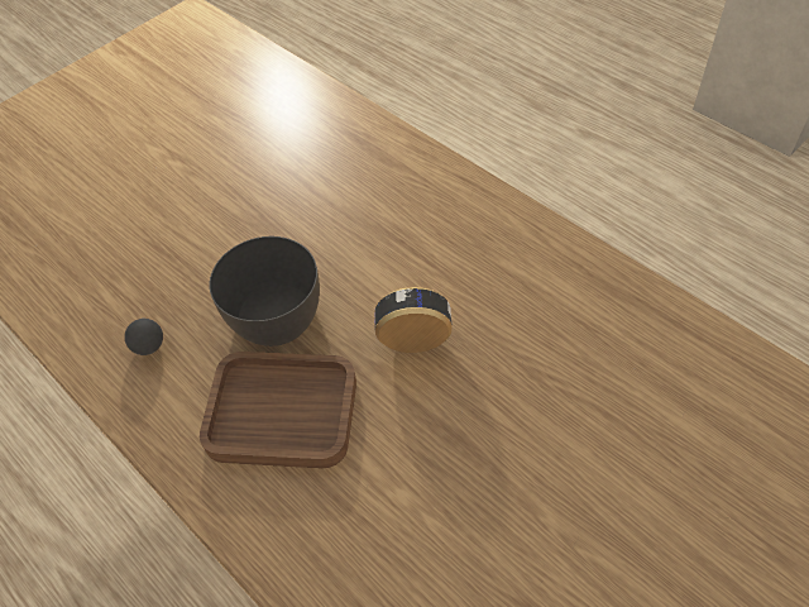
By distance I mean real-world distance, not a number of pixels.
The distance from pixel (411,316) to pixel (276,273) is 20.9 cm.
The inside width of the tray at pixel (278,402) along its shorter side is 10.8 cm.
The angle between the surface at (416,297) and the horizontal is 8°.
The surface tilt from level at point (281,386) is 0°.
